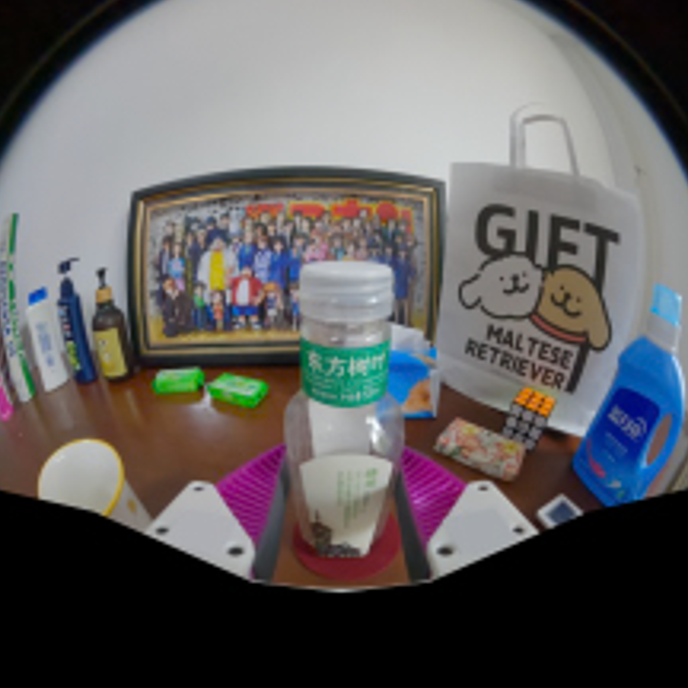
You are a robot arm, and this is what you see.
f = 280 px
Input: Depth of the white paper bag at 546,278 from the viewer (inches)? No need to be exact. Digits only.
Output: 11
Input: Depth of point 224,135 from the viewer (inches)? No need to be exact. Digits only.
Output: 15
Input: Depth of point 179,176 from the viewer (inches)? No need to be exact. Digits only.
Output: 16
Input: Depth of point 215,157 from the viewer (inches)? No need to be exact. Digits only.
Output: 16
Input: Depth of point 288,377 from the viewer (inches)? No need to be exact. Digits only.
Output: 17
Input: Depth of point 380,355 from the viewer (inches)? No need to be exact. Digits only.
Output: 4
